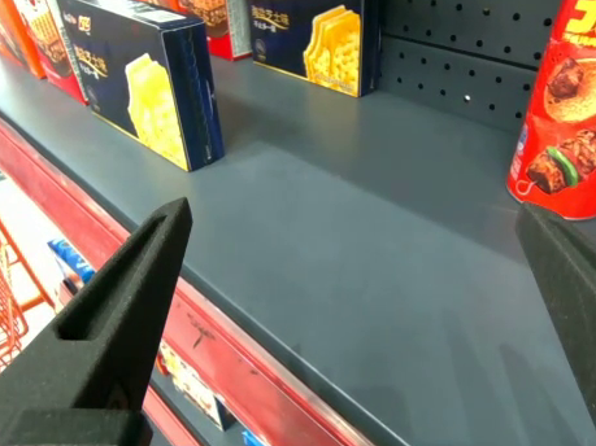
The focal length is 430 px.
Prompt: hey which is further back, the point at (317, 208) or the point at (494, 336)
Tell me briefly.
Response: I think the point at (317, 208).

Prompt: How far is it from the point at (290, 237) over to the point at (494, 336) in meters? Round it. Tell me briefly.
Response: About 0.14 m, straight-line.

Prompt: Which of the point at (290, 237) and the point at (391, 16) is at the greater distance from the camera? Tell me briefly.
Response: The point at (391, 16) is further.

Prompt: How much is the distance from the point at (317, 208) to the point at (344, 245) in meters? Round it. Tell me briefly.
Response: About 0.05 m apart.

